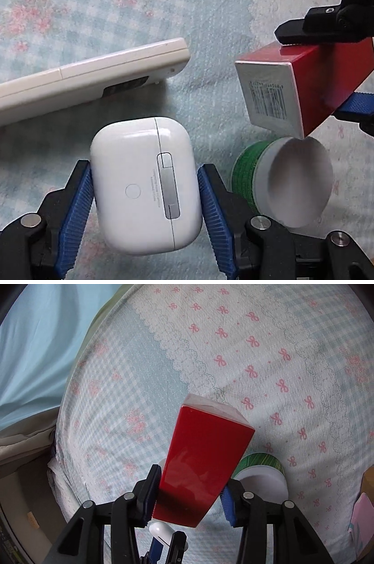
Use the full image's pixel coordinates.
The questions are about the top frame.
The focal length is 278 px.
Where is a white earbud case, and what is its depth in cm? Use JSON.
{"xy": [144, 184], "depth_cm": 10.4}
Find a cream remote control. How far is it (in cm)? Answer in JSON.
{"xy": [68, 85], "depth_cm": 16.1}
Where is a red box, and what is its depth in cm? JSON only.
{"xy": [304, 89], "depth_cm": 13.4}
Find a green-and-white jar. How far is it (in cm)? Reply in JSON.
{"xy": [282, 179], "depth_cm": 18.1}
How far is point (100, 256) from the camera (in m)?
0.187
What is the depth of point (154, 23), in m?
0.243
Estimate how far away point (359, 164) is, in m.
0.262
